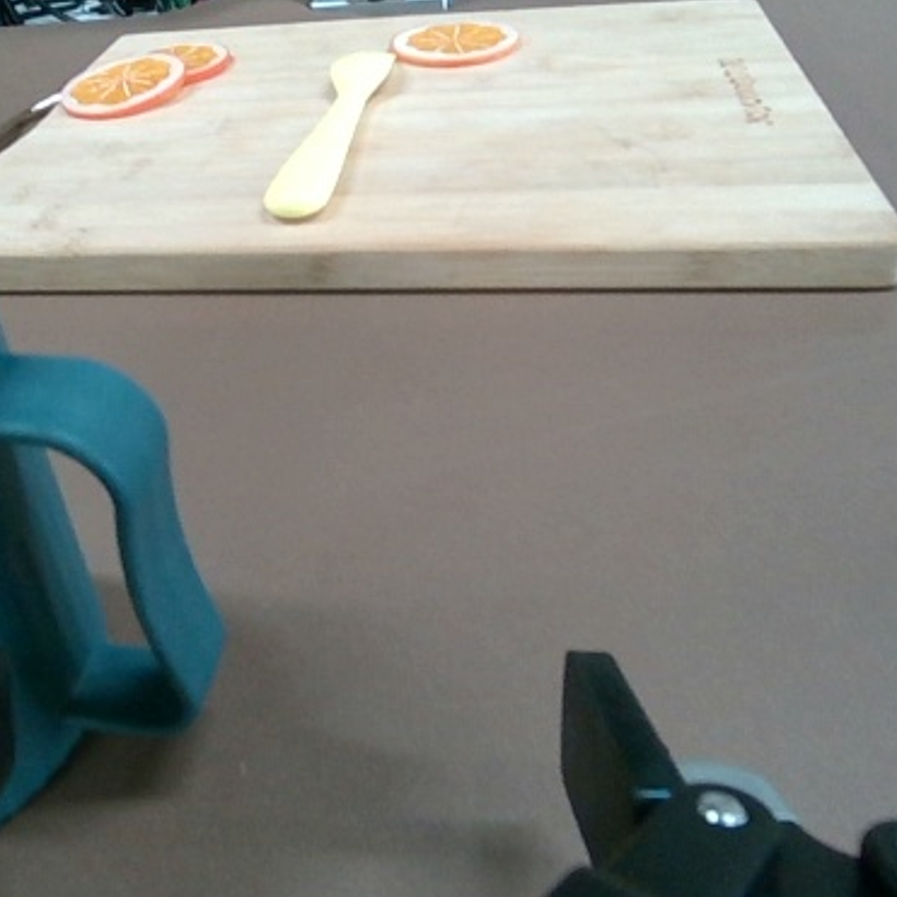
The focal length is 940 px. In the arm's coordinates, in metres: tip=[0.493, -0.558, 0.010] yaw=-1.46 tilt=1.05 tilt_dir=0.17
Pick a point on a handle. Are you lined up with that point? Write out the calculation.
Handle: pixel (141, 690)
Spot straight below the gripper: (300, 758)
Offset right in the picture ≈ -0.026 m
Offset up in the picture ≈ 0.003 m
Picture right, in the arm's axes = (cos(yaw), sin(yaw)) = (cos(-1.46), sin(-1.46)) = (0.111, -0.994)
Picture up, in the arm's axes = (-sin(yaw), cos(yaw)) = (0.994, 0.111)
Move = offset right × picture right + offset up × picture up = -0.026 × (0.111, -0.994) + 0.003 × (0.994, 0.111) = (0.000, 0.026) m
Goal = tip + move = (0.493, -0.558) + (0.000, 0.026) = (0.493, -0.532) m
Distance to move = √(0.000² + 0.026²) = 0.026 m
Lined up (within 0.02 m)? 0.026 ≥ 0.02, so no
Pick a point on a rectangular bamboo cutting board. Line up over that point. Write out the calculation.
Rectangular bamboo cutting board: pixel (654, 146)
Spot straight below the gripper: (300, 758)
Offset right in the picture ≈ 0.122 m
Offset up in the picture ≈ 0.215 m
Picture right, in the arm's axes = (cos(yaw), sin(yaw)) = (cos(-1.46), sin(-1.46)) = (0.111, -0.994)
Picture up, in the arm's axes = (-sin(yaw), cos(yaw)) = (0.994, 0.111)
Move = offset right × picture right + offset up × picture up = 0.122 × (0.111, -0.994) + 0.215 × (0.994, 0.111) = (0.227, -0.097) m
Goal = tip + move = (0.493, -0.558) + (0.227, -0.097) = (0.720, -0.655) m
Distance to move = √(0.227² + (-0.097)²) = 0.247 m
Lined up to begin with (within 0.02 m)? 0.247 ≥ 0.02, so no
